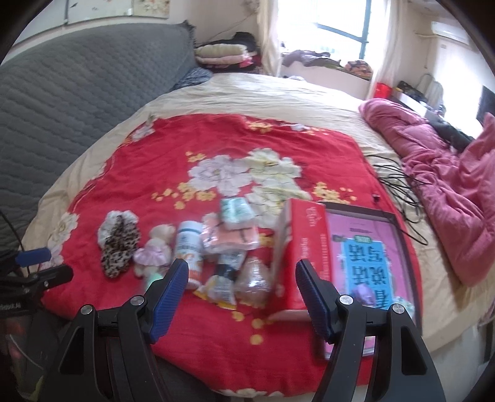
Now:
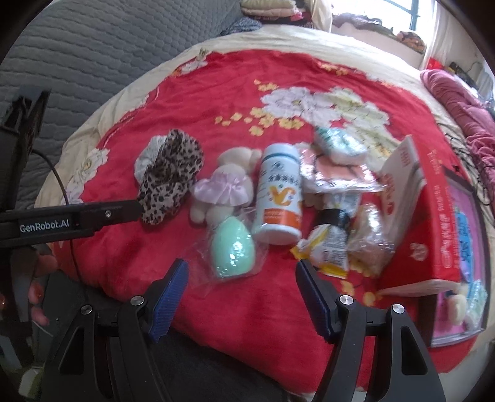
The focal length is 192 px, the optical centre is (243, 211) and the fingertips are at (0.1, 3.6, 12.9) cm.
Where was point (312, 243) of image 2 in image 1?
[206, 288]
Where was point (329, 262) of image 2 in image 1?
[221, 299]
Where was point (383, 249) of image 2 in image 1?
[260, 289]
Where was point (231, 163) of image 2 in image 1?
[156, 238]
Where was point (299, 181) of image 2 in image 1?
[198, 248]
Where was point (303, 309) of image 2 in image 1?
[204, 329]
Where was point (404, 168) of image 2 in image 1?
[282, 226]
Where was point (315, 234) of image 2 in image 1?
[209, 282]
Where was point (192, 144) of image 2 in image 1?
[131, 226]
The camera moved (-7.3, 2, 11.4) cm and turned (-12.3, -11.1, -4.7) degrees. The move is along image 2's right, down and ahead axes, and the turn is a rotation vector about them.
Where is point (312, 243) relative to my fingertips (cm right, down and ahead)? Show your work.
Same point in image 1: (206, 288)
Lens distortion: too large to triangulate
Depth by eye ≈ 17.7 cm
Right of the camera ≈ 6.7 cm
Down from the camera ≈ 3.1 cm
From the fingertips = (right, down, depth) - fingertips = (6.7, 3.1, 17.7) - (0.1, 3.6, 12.9) = (6.6, -0.5, 4.8) cm
Is that point where the fingertips would close? no
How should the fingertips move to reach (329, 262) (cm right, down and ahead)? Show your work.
Same point in image 1: (221, 299)
Lens distortion: too large to triangulate
Depth by eye ≈ 17.0 cm
Right of the camera ≈ 8.5 cm
Down from the camera ≈ 5.0 cm
From the fingertips = (right, down, depth) - fingertips = (8.5, 5.0, 17.0) - (0.1, 3.6, 12.9) = (8.4, 1.4, 4.1) cm
Is that point where the fingertips would close? no
